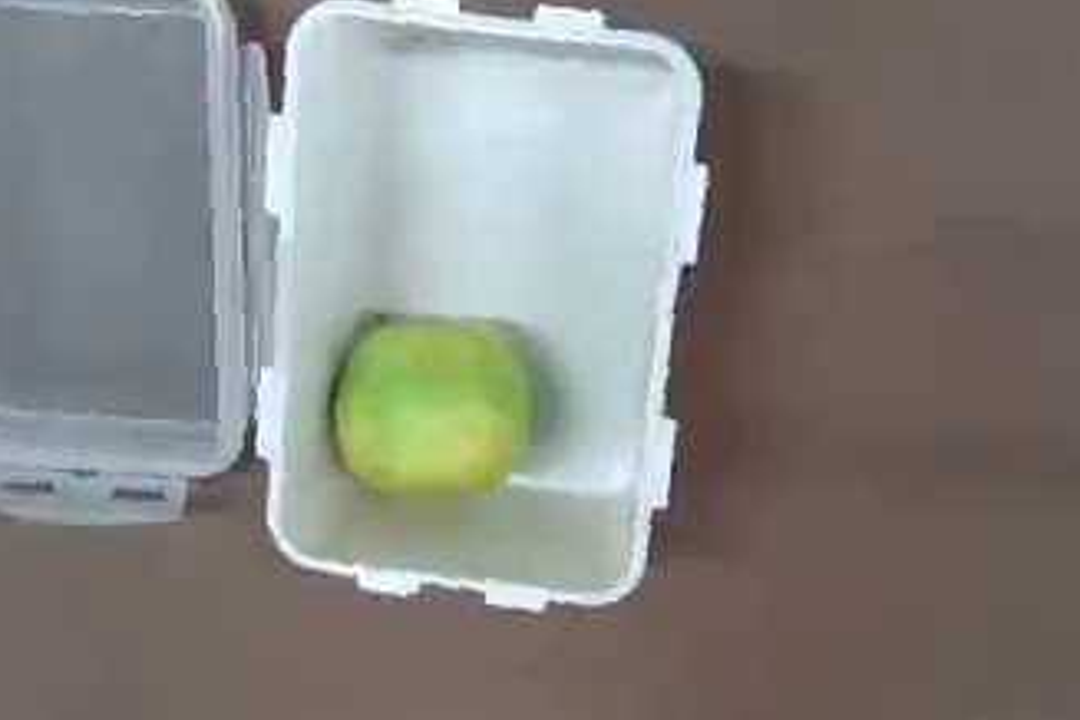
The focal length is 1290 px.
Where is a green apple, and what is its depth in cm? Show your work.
Location: (431, 397)
Opposite edges: (335, 407), (530, 407)
Span in pixels = 530 − 335 = 195 px
Physical span ≈ 7.8 cm
Depth = focal length × physical span ÷ span in pixels = 1290 × 7.8 ÷ 195 = 51.6 cm
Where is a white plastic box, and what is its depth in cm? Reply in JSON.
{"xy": [117, 265], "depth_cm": 58.3}
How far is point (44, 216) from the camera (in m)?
0.579
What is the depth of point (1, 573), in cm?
62.4
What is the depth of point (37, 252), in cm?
58.3
